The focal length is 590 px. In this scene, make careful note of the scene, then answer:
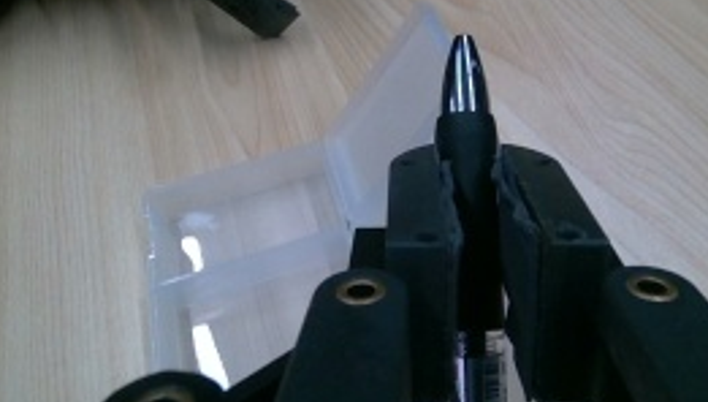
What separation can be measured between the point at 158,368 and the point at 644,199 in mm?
189

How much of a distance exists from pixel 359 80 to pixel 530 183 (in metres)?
0.200

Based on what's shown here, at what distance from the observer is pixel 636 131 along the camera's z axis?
9.44 inches

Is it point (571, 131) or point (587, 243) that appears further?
point (571, 131)

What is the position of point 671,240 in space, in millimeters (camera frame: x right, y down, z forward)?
(119, 15, 211)

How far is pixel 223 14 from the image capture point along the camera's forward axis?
0.318 m

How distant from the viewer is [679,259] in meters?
0.207

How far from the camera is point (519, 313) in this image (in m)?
0.082

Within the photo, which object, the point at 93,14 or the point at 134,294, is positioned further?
the point at 93,14

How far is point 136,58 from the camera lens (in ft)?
1.007

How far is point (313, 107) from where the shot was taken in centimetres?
27.3

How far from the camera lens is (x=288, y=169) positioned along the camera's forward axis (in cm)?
25.1

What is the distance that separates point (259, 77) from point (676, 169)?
193 mm

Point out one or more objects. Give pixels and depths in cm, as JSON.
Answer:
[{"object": "black pen", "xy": [465, 153], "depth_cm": 10.0}]

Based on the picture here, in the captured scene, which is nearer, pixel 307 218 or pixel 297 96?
pixel 307 218

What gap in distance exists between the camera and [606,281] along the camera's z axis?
0.228ft

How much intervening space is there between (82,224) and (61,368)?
0.059 metres

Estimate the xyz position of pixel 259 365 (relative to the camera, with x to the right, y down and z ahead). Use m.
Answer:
(-0.031, 0.055, 0.211)
